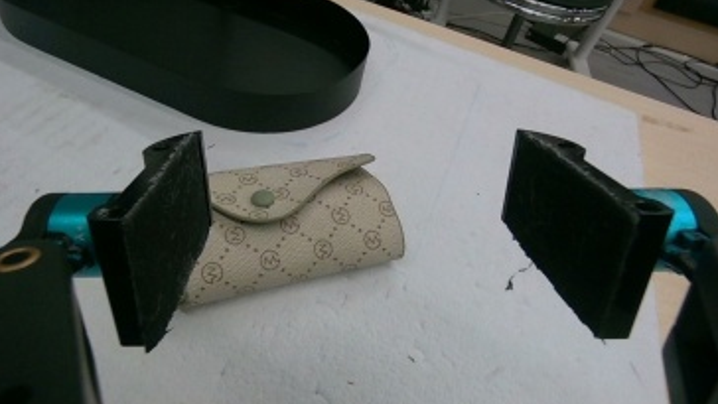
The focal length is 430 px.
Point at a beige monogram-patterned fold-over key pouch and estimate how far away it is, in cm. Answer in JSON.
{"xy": [306, 225], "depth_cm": 19.1}
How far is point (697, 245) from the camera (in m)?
0.075
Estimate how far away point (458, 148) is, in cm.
28.4
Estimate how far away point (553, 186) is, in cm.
9.3
